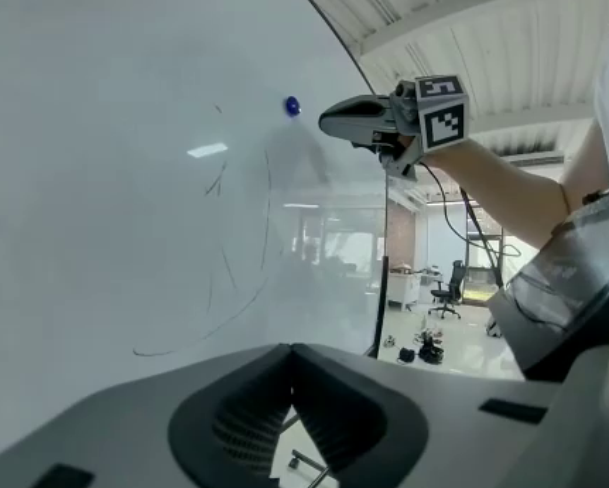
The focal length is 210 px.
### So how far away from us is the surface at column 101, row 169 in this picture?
12.1cm.

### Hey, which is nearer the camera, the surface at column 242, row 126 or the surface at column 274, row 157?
The surface at column 242, row 126.

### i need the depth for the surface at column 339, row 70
45.3cm.

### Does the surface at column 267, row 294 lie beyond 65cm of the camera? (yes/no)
No.

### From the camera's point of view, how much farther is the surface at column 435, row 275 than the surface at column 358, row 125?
430.9cm.

